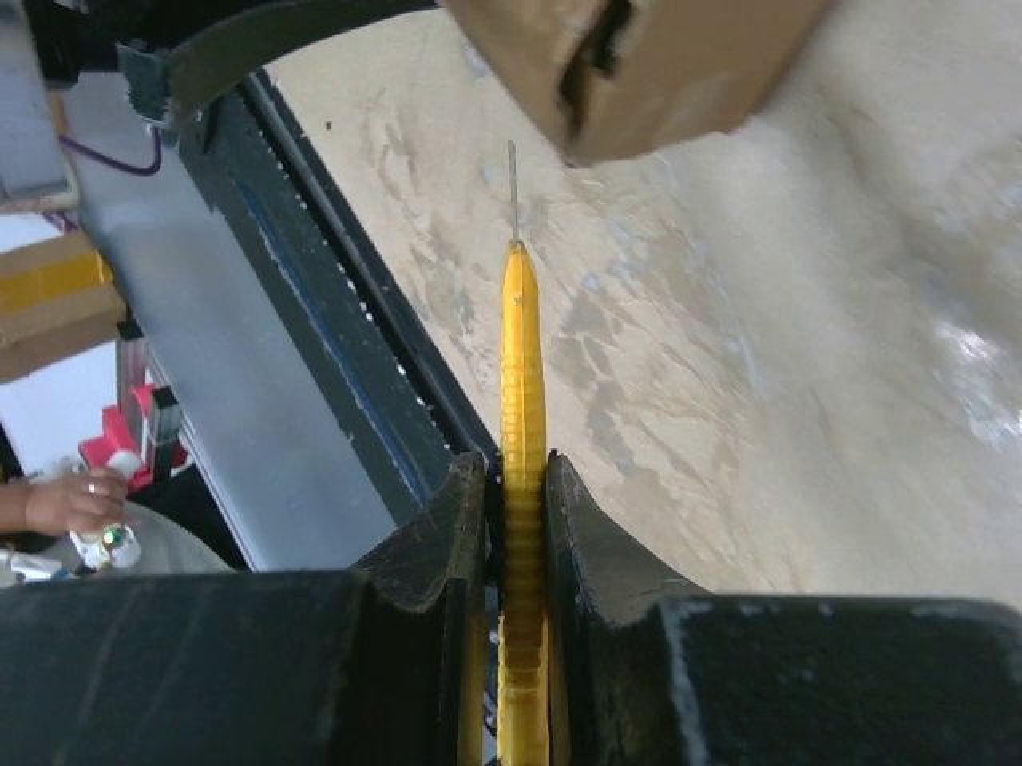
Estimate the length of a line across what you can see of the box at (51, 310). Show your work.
Actual span ≈ 15.3 cm
Edge pixels: (30, 246), (67, 356)
Apparent span = √((67 - 30)² + (356 - 246)²) = 116 px
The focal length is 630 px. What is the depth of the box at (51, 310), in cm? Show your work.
Depth = focal length · actual span / apparent span = 630 · 15.3 / 116 = 83.1 cm
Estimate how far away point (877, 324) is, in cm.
19.4
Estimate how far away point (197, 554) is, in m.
0.905
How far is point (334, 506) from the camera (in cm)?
54.6
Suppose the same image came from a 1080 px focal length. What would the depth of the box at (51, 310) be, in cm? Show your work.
Depth = focal length · actual span / apparent span = 1080 · 15.3 / 116 = 142.4 cm
